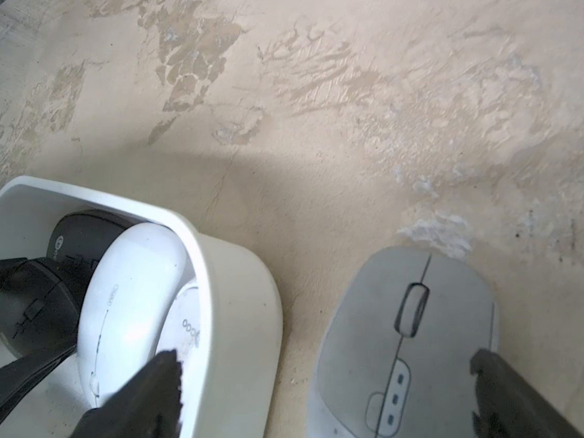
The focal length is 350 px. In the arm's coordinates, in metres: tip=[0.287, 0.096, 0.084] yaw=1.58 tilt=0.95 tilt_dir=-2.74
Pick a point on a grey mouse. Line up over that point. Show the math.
Grey mouse: at (392, 405)
Going straight down, the gripper lands at: (376, 365)
Gap right in the image ≈ 0.005 m
Gap up in the image ≈ -0.011 m
Image right, in the arm's axes = (cos(yaw), sin(yaw)) = (cos(1.58), sin(1.58)) = (-0.009, 1.000)
Image up, in the arm's axes = (-sin(yaw), cos(yaw)) = (-1.000, -0.009)
Move = gap right × image right + gap up × image up = 0.005 × (-0.009, 1.000) + (-0.011) × (-1.000, -0.009) = (0.011, 0.005) m
New position = tip + move = (0.287, 0.096) + (0.011, 0.005) = (0.298, 0.101) m
Distance to move = √(0.011² + 0.005²) = 0.012 m
Lined up to begin with (within 0.02 m)? 0.012 < 0.02, so yes
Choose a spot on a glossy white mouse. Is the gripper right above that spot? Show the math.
Glossy white mouse: at (141, 272)
Going straight down, the gripper lands at: (376, 365)
Gap right in the image ≈ -0.142 m
Gap up in the image ≈ 0.038 m
Image right, in the arm's axes = (cos(yaw), sin(yaw)) = (cos(1.58), sin(1.58)) = (-0.009, 1.000)
Image up, in the arm's axes = (-sin(yaw), cos(yaw)) = (-1.000, -0.009)
Move = gap right × image right + gap up × image up = -0.142 × (-0.009, 1.000) + 0.038 × (-1.000, -0.009) = (-0.037, -0.142) m
New position = tip + move = (0.287, 0.096) + (-0.037, -0.142) = (0.250, -0.046) m
Distance to move = √((-0.037)² + (-0.142)²) = 0.147 m
Lined up (within 0.02 m)? 0.147 ≥ 0.02, so no
